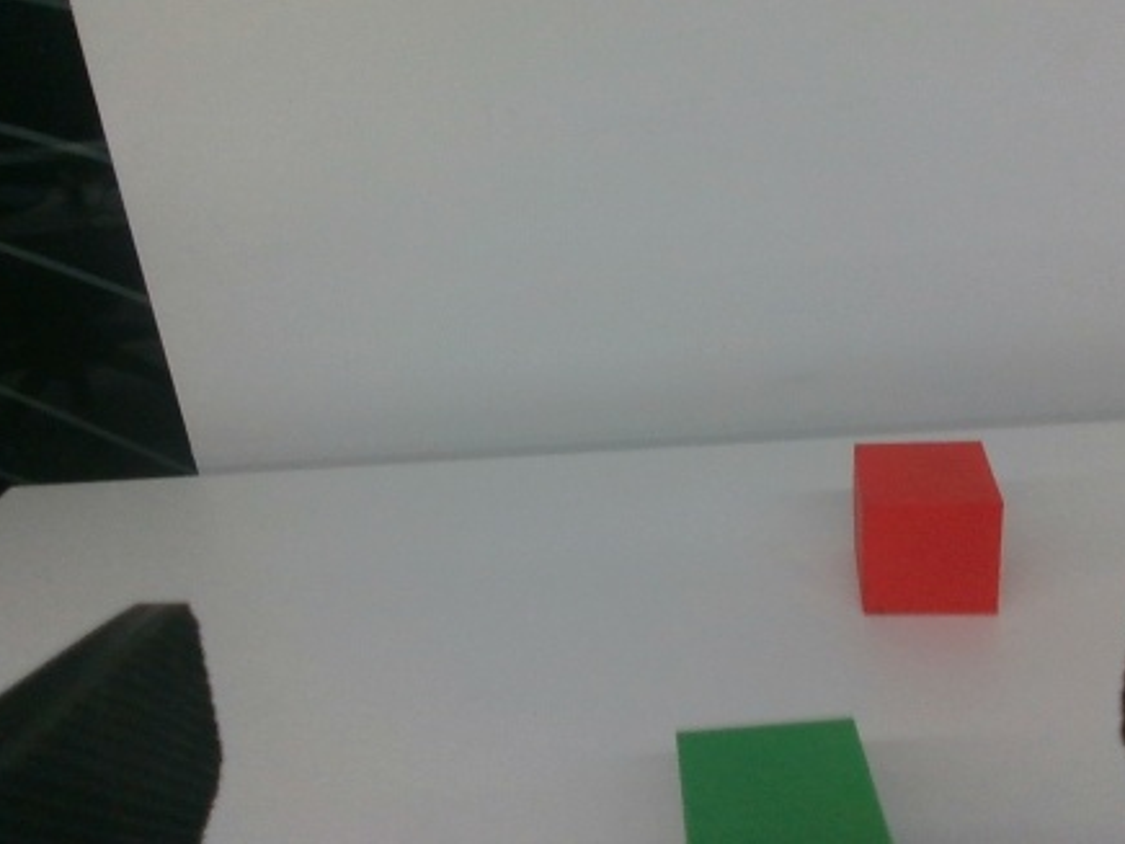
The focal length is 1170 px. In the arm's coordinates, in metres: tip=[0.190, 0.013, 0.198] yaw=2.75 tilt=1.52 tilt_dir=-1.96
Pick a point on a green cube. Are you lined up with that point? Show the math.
Green cube: pixel (775, 783)
Going straight down, the gripper lands: below the picture
Error right in the picture ≈ 0.027 m
Error up in the picture ≈ 0.136 m
Picture right, in the arm's axes = (cos(yaw), sin(yaw)) = (cos(2.75), sin(2.75)) = (-0.924, 0.382)
Picture up, in the arm's axes = (-sin(yaw), cos(yaw)) = (-0.382, -0.924)
Move = error right · picture right + error up · picture up = 0.027 · (-0.924, 0.382) + 0.136 · (-0.382, -0.924) = (-0.077, -0.115) m
Goal = tip + move = (0.190, 0.013) + (-0.077, -0.115) = (0.113, -0.102) m
Length of the move = √((-0.077)² + (-0.115)²) = 0.138 m
Lined up (within 0.02 m)? 0.138 ≥ 0.02, so no
